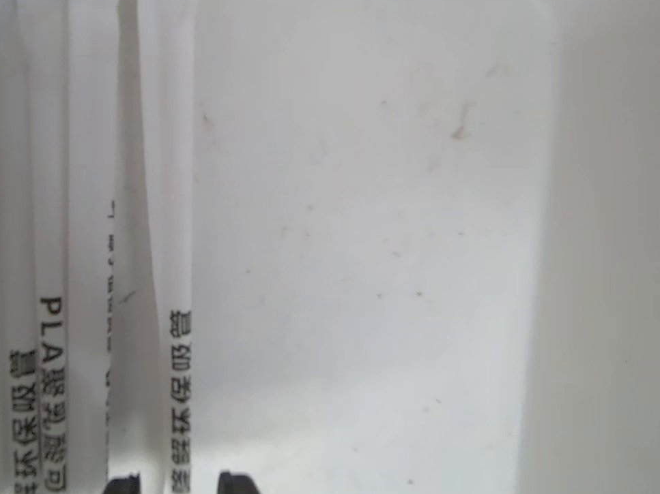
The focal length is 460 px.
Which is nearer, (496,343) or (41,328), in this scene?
(41,328)

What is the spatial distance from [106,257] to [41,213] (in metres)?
0.02

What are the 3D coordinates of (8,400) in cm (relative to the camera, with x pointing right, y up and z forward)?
(-7.7, -3.5, 9.5)

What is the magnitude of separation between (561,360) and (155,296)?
11.5 cm

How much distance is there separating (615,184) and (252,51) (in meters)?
0.10

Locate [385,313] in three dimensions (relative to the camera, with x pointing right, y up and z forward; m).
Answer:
(0.013, -0.017, 0.132)

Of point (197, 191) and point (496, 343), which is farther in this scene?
point (496, 343)

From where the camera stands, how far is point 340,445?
0.13 metres

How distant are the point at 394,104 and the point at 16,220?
0.10m

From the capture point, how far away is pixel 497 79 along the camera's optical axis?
13.6cm

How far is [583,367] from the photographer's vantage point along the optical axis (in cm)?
14.8

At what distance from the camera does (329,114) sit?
11.5 centimetres

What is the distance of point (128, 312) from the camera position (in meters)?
0.10

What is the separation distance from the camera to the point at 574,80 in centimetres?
14.6

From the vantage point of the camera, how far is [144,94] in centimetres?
9.4

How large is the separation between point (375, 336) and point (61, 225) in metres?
0.09

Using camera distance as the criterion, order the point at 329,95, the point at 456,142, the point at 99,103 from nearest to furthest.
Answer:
1. the point at 99,103
2. the point at 329,95
3. the point at 456,142

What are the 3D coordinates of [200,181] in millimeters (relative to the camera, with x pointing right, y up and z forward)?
(-30, 14, 103)

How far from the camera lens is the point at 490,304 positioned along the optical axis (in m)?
0.15

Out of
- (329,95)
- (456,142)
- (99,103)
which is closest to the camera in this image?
(99,103)

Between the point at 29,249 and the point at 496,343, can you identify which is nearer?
the point at 29,249

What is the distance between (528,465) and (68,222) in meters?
0.15

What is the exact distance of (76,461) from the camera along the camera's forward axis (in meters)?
0.10
